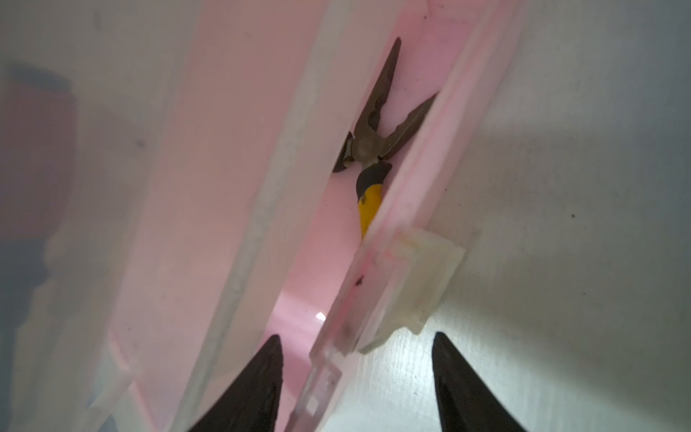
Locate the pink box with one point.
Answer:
[448,123]

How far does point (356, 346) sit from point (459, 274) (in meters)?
0.065

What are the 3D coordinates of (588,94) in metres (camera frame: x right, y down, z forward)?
(0.104, -0.048, 0.104)

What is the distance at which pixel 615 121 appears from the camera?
0.327 ft

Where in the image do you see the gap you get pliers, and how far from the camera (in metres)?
(374, 149), 0.140 metres

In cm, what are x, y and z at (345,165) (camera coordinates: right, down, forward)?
(-0.1, -2.8, 15.1)

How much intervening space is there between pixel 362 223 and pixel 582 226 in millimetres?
97

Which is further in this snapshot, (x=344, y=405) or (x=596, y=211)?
(x=344, y=405)

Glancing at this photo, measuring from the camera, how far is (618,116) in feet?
0.326

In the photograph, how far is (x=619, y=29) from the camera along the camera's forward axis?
100 millimetres

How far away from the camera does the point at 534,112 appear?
0.112m

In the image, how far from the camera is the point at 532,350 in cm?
11.0

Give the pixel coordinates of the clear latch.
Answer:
(415, 288)

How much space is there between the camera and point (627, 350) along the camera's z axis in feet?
0.316

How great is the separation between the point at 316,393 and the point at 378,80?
0.153 metres

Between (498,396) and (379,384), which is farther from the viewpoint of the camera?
(379,384)

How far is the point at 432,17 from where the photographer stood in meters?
0.132

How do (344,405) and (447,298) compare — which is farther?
(344,405)

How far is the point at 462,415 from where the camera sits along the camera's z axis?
0.070 m

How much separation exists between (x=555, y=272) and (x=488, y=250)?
0.027m
